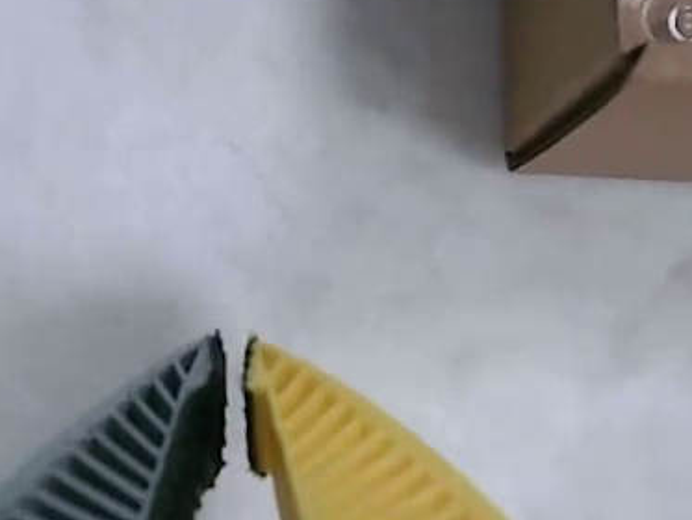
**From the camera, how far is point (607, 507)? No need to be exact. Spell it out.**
seventeen centimetres

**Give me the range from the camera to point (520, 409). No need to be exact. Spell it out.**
seventeen centimetres

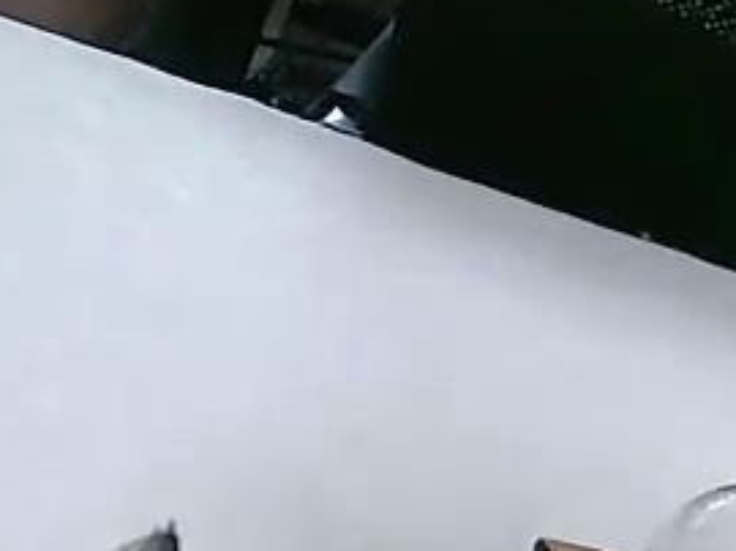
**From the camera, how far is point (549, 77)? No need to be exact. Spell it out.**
sixty-seven centimetres

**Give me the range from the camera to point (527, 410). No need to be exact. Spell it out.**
forty-two centimetres

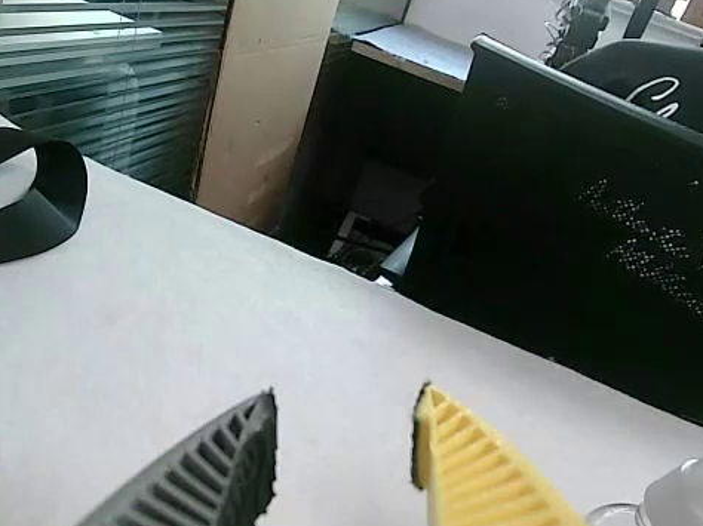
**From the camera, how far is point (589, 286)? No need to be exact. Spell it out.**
sixty-three centimetres

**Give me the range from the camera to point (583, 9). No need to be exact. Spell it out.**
one hundred twenty centimetres

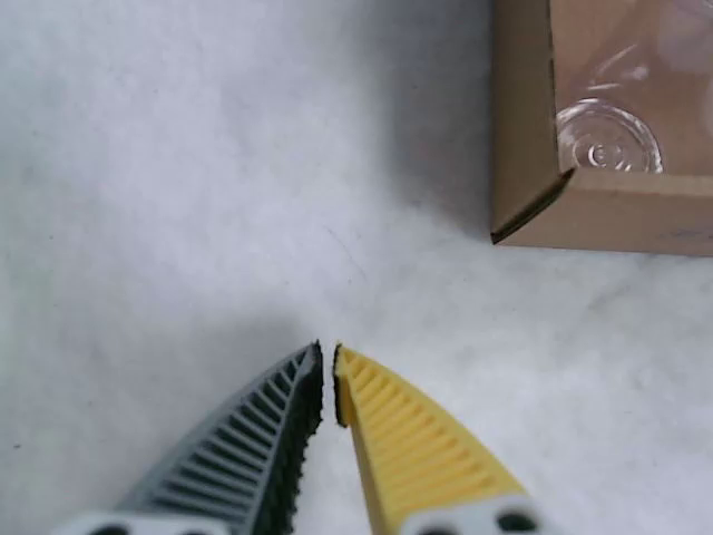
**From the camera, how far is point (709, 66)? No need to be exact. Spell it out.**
seventeen centimetres

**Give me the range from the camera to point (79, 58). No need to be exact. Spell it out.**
eighteen centimetres

